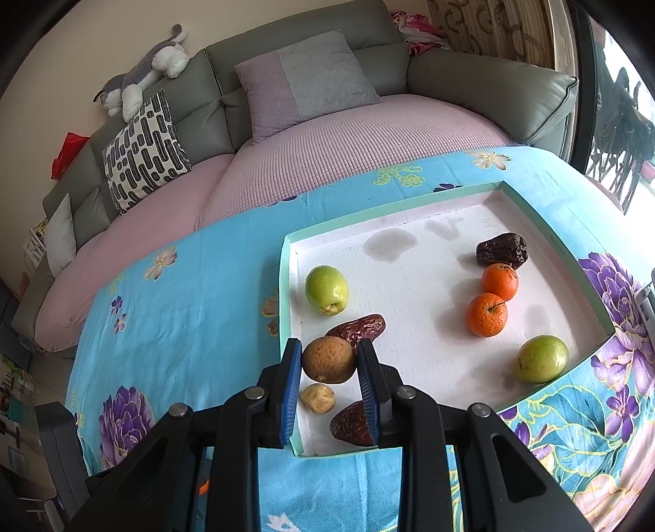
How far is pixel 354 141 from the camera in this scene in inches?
17.83

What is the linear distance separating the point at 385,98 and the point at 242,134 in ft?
1.766

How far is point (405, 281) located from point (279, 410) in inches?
7.53

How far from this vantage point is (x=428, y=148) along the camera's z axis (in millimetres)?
392

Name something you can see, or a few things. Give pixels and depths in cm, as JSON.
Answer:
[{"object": "round brown fruit", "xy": [328, 359], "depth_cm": 11.0}, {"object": "smaller tan fruit", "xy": [317, 398], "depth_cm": 17.1}, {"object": "date", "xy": [352, 424], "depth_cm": 14.7}, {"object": "pink-covered sofa", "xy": [336, 143], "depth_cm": 46.5}]

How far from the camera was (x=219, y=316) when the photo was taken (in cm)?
28.1

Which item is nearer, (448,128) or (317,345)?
(317,345)

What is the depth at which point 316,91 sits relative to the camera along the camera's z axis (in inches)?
22.55

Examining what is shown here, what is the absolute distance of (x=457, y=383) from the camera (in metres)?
0.164

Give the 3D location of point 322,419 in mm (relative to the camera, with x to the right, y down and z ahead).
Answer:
(-3, 110, 178)

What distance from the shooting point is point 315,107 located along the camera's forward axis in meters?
0.596

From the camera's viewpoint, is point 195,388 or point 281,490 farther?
point 195,388

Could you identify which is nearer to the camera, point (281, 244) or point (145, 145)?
point (281, 244)

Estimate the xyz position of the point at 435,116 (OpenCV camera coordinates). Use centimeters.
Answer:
(25.3, -38.1, 44.8)

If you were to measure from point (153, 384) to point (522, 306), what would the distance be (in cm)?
41.6

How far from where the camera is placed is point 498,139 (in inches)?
14.93

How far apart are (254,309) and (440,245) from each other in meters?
0.216

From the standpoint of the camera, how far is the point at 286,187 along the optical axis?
44.4 centimetres
